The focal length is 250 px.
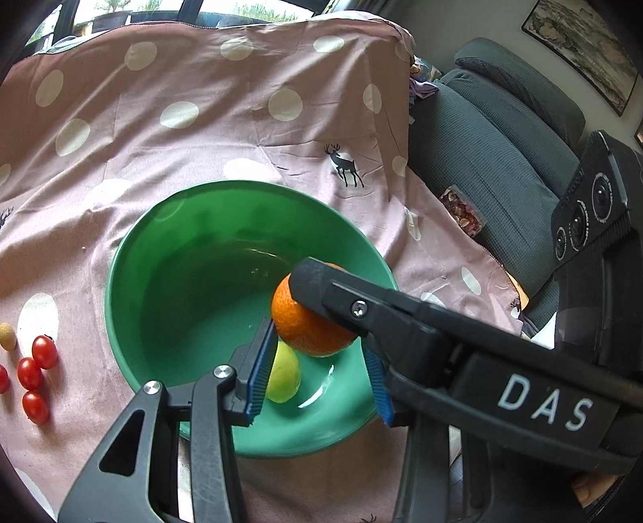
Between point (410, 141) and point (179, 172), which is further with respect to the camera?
point (410, 141)

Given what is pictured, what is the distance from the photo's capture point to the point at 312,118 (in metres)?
0.42

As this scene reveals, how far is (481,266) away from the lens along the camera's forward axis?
1.599 ft

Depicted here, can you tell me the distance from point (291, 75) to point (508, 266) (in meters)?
0.65

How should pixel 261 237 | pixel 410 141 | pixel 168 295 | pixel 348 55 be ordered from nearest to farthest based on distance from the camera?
pixel 168 295, pixel 261 237, pixel 348 55, pixel 410 141

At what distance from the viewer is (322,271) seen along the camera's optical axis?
0.09 metres

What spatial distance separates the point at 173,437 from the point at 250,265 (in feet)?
0.62

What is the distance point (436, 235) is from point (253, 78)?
50.7 cm

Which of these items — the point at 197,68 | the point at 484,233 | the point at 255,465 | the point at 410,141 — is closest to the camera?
the point at 255,465

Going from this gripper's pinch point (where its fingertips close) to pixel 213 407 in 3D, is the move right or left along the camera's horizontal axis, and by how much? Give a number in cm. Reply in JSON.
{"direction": "left", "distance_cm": 3.1}

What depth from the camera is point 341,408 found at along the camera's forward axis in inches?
5.98

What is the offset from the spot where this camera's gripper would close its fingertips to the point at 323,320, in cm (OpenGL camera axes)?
(0.1, 1.2, 3.1)

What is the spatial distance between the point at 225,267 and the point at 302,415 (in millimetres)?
148

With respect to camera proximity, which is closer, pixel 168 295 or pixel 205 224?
pixel 168 295

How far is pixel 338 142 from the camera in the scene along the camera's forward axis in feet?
1.47

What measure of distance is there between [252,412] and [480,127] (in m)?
0.81

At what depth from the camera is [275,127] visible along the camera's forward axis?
0.40 m

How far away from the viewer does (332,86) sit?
1.326 feet

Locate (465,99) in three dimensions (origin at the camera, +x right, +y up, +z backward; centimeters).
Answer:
(45.9, 52.4, -56.3)

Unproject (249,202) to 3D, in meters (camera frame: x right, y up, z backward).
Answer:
(-0.066, 0.056, -0.213)

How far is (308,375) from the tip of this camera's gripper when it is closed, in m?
0.09

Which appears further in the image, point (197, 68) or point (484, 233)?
point (484, 233)

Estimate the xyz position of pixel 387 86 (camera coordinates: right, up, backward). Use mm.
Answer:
(145, 397, -437)

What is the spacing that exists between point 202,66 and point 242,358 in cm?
50.8

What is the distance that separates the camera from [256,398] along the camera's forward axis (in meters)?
0.07

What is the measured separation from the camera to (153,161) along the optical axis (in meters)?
0.27

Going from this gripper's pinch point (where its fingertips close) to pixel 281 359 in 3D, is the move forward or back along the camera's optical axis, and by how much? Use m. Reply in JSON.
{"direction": "forward", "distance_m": 0.029}
